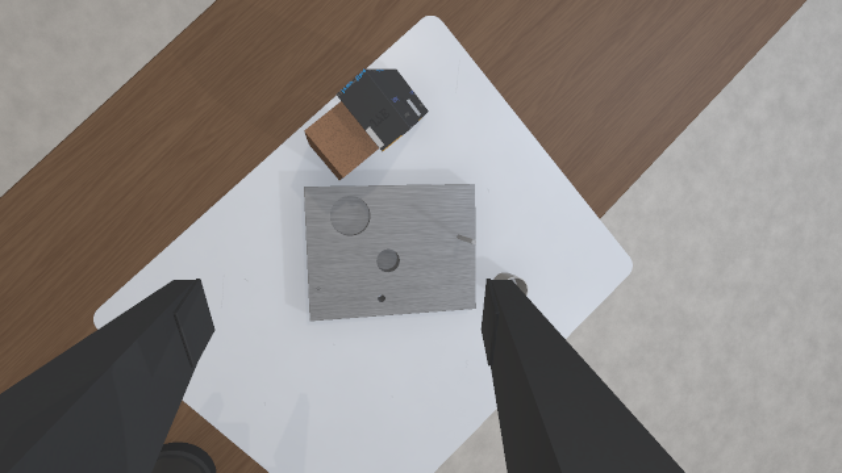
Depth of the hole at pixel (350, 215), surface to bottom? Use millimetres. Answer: about 13 millimetres
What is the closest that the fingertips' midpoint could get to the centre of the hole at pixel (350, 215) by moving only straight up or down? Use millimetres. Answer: about 22 millimetres
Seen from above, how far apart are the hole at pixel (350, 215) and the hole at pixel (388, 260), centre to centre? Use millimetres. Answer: about 67 millimetres
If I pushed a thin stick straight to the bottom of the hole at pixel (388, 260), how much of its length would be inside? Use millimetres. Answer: about 20 millimetres
